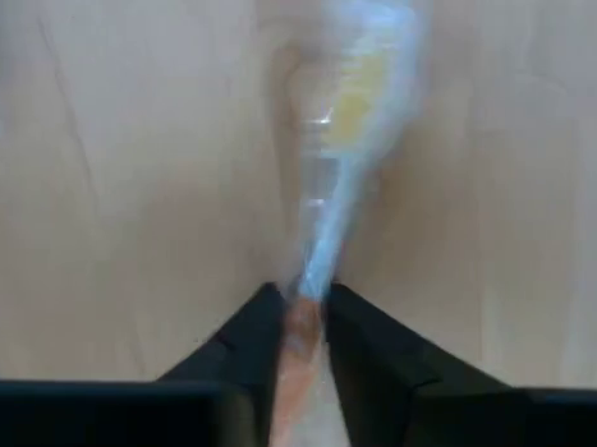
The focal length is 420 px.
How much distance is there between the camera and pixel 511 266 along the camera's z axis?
93 mm

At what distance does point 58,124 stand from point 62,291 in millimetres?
40

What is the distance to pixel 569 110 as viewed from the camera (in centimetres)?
8.4

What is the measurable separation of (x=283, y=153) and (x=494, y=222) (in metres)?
0.047

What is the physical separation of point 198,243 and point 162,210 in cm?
1.1

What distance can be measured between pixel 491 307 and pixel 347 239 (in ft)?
0.121

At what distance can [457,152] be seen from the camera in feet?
0.283

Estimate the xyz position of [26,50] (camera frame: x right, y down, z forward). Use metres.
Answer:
(-0.057, -0.036, 0.082)

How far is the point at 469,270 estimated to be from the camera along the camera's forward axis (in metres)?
0.094

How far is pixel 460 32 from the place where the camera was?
78mm

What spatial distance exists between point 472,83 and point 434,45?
0.41 inches

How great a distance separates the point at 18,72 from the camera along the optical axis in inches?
3.26

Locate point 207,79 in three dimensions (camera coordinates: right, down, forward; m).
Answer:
(-0.019, -0.029, 0.083)

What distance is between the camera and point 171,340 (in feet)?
0.327

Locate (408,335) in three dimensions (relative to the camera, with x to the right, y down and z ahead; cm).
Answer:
(2.0, 2.0, 7.7)

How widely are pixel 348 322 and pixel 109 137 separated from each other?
64 millimetres

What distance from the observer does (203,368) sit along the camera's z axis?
0.061 meters

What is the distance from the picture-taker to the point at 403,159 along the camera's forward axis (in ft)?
0.279
